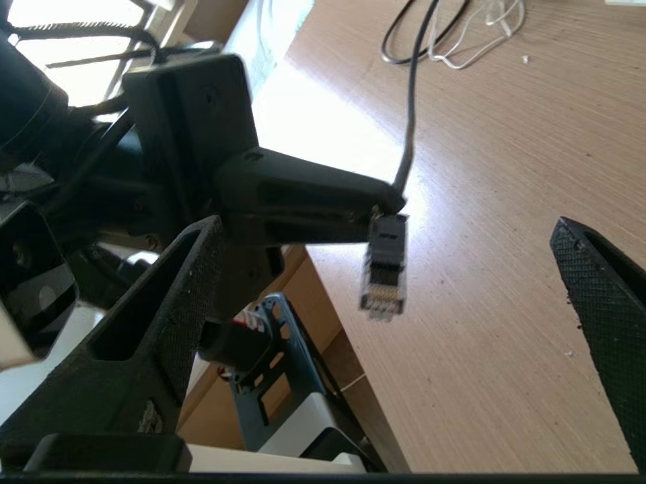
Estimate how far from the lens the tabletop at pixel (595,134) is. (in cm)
Approximately 34.2 centimeters.
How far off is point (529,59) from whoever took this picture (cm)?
Approximately 43.1 centimeters.
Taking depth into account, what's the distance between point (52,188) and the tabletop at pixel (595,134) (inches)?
Approximately 14.8 inches.
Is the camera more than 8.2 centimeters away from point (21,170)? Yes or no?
Yes.
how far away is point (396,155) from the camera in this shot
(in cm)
Approximately 55.5 centimeters.
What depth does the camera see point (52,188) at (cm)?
Approximately 18.4 centimeters.
